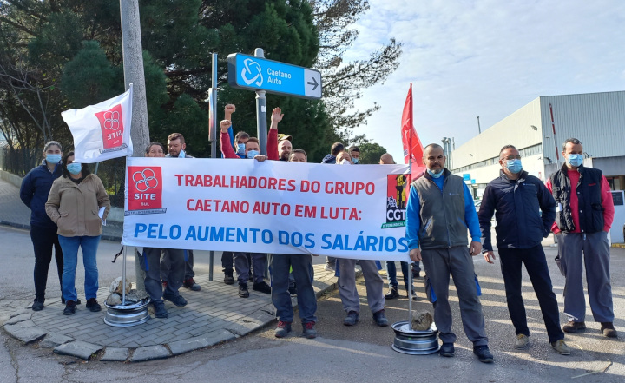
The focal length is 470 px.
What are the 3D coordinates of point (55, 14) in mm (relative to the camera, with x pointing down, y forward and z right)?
(-4959, 13062, -7184)

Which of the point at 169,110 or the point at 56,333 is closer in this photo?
the point at 56,333

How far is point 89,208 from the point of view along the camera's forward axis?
5477 millimetres

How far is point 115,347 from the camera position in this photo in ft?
14.6

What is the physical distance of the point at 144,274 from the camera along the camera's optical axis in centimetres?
562

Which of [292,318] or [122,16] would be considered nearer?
[292,318]

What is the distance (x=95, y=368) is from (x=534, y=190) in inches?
174

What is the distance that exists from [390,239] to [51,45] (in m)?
12.4

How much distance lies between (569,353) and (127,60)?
19.1 ft

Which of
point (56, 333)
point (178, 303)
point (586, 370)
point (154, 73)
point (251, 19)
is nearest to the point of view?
point (586, 370)

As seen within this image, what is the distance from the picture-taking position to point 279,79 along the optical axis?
6.01 m

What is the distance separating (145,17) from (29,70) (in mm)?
4702

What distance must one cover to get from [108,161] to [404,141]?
41.6 feet

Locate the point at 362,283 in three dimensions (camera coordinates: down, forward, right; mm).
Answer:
(1518, 7695, 824)

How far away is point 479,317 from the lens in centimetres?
432

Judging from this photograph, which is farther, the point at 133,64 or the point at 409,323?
the point at 133,64

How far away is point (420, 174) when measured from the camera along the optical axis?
5.19 meters

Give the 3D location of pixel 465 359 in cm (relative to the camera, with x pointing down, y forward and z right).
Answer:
(154, 425, 140)

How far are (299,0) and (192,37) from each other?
461 centimetres

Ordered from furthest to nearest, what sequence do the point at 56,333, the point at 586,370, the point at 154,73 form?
the point at 154,73 > the point at 56,333 > the point at 586,370

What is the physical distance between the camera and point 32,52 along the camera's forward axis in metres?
13.2

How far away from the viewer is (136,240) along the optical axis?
208 inches

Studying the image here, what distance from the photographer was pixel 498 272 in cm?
873
